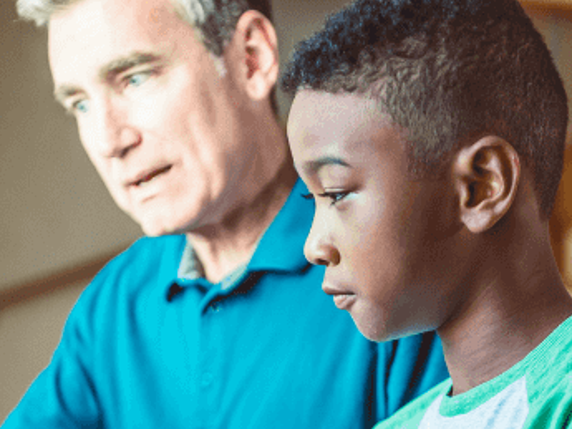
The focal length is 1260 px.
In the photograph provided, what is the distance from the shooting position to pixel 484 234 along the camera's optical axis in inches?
32.0

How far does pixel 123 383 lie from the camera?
1.24m

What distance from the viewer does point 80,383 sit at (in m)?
1.28

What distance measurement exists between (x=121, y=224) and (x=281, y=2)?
999 millimetres

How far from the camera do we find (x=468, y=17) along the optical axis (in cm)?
85

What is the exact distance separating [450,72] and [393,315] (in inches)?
6.4

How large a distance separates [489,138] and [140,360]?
1.80 feet

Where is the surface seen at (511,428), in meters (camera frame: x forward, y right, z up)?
(0.77, 0.14, -0.13)

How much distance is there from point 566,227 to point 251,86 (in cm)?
372

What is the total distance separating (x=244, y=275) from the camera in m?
1.18

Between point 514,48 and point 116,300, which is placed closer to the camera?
point 514,48

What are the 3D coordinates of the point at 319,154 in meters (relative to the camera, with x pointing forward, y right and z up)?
(0.84, 0.02, 0.04)

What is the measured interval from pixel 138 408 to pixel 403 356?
281 millimetres

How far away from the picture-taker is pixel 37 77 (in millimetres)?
4374

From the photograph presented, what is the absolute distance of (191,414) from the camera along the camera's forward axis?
1180mm

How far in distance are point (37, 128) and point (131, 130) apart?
11.1ft

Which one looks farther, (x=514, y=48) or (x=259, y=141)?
(x=259, y=141)

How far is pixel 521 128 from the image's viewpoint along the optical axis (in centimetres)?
84

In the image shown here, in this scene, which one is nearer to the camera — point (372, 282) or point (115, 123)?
point (372, 282)

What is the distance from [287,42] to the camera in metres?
4.43

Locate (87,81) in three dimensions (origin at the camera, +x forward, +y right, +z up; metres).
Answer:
(1.13, -0.18, 0.12)
